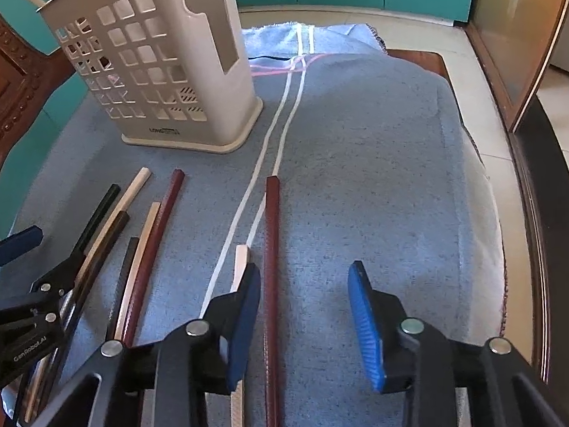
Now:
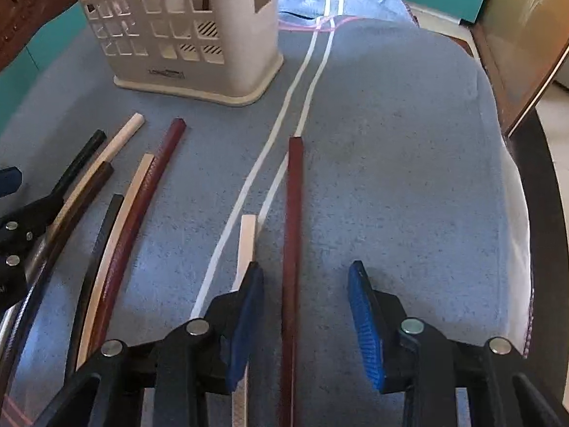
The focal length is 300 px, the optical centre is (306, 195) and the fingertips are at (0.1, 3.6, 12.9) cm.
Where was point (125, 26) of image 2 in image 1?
[121, 95]
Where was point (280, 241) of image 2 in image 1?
[262, 265]
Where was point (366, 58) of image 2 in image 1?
[332, 92]
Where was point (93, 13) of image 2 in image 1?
[93, 85]
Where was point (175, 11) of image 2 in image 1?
[158, 82]
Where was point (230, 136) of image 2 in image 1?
[221, 180]
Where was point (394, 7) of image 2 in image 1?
[361, 35]
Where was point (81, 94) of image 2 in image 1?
[94, 152]
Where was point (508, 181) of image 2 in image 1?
[473, 187]
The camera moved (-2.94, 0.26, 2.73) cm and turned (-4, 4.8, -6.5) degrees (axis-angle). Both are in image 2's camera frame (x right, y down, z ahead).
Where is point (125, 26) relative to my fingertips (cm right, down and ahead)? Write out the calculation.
Same point in image 1: (121, 95)
Lens distortion: too large to triangulate
Estimated depth ≈ 14.2 cm
Right of the camera ≈ -11.6 cm
Down from the camera ≈ -10.8 cm
From the fingertips = (right, down, depth) - fingertips = (-11.6, -10.8, 14.2) - (0.1, 3.6, 12.9) = (-11.7, -14.4, 1.3) cm
Is that point where the fingertips would close? no
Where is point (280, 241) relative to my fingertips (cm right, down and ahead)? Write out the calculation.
Same point in image 1: (262, 265)
Lens distortion: small
With the camera's turn undone = (262, 265) rotated by (4, -4.8, 6.5) degrees = (230, 237)
Disparity in x = 230 - 280 = -50 px
Pixels from centre = 230 - 306 = -76 px
Depth = (focal length * move right - pixels from centre * move ahead) / disparity = (300 * (-2.94) - (-76) * 2.73) / (-50) = (-882 - (-207.48)) / (-50) = -674.52 / (-50) = 13.5 cm
Right of the camera = (x - centre x) * depth / focal length = (280 - 306) * 13.5 / 300 = -1.2 cm
Down from the camera = (y - centre y) * depth / focal length = (241 - 195) * 13.5 / 300 = 2.1 cm
From the fingertips = (right, down, depth) - fingertips = (-1.2, 2.1, 13.5) - (0.1, 3.6, 12.9) = (-1.3, -1.5, 0.6) cm
Is that point where the fingertips would close? maybe
